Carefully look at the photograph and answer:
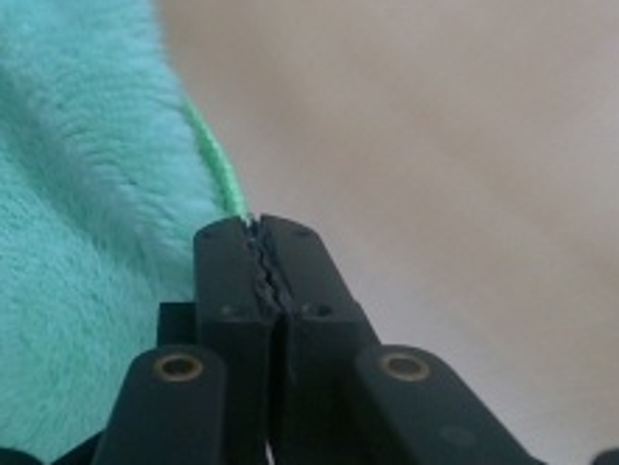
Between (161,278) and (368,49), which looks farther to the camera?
(368,49)

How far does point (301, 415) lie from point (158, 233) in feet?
0.29

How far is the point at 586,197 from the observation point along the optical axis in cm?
18.6

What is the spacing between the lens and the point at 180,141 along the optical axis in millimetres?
162

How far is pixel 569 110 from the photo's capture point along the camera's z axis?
0.20 meters

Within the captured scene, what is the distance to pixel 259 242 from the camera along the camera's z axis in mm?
114

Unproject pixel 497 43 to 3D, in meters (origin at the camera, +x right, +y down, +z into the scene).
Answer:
(0.058, -0.060, 0.206)

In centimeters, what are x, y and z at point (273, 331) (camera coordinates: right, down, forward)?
(-0.5, 1.3, 8.3)

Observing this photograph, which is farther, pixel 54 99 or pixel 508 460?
pixel 54 99

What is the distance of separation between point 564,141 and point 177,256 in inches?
4.67

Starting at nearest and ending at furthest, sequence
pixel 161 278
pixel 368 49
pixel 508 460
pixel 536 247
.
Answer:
pixel 508 460, pixel 161 278, pixel 536 247, pixel 368 49

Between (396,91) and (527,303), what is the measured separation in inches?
2.84

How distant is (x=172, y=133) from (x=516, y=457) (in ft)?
0.41

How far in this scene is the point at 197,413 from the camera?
0.06 m

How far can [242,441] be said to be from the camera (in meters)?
0.08

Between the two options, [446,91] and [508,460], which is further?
[446,91]

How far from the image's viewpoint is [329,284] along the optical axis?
3.56 inches

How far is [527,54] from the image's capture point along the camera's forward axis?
0.676 ft

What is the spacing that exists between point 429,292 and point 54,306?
98 mm

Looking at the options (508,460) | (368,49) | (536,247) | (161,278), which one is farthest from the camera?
(368,49)

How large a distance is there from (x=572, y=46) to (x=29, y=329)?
186 mm

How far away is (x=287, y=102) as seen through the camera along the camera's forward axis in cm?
18.5

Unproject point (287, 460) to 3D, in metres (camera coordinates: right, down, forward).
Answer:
(-0.003, 0.030, 0.080)
